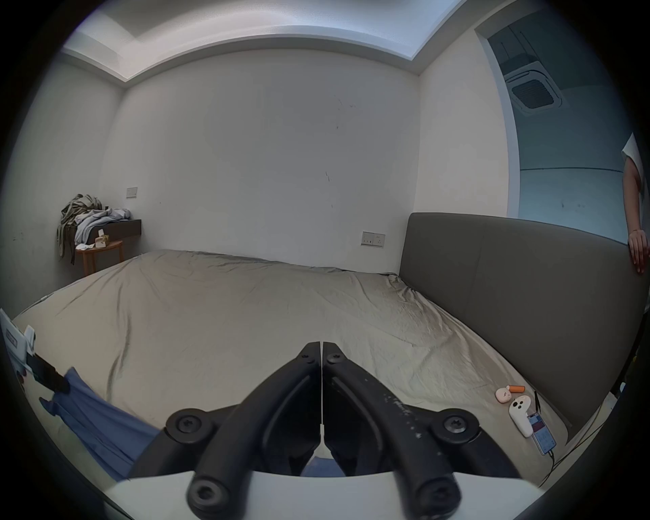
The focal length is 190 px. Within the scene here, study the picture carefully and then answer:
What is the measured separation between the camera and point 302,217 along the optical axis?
4.315ft

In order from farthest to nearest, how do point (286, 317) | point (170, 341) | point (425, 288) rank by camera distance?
point (425, 288) > point (286, 317) > point (170, 341)

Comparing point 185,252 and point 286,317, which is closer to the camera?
point 286,317

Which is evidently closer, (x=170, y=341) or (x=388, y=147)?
(x=170, y=341)

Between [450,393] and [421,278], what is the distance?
0.832m

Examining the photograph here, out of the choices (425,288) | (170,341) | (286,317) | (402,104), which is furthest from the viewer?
(402,104)

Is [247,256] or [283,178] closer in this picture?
[283,178]

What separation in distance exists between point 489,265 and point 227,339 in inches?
38.30

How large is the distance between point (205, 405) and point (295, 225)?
1.188 metres

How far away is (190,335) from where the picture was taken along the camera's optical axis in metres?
0.456

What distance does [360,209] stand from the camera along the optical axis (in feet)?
4.372

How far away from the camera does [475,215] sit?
0.698 m

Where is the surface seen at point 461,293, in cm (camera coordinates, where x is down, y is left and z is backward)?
(15.1, -62.9, -73.6)

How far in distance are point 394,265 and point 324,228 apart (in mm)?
618

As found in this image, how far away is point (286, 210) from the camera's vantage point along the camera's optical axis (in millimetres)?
1293

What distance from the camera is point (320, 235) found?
1354mm

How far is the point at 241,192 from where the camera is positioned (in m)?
1.233

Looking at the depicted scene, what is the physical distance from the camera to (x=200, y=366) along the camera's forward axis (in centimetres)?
36.2

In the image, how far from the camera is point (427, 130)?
1.116 meters

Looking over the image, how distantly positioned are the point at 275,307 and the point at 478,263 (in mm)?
870

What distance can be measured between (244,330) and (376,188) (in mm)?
1234

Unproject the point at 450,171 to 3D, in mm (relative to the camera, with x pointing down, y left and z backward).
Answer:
(-542, -754, -921)

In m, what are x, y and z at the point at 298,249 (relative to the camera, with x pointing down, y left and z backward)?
(-0.082, 0.193, -1.363)
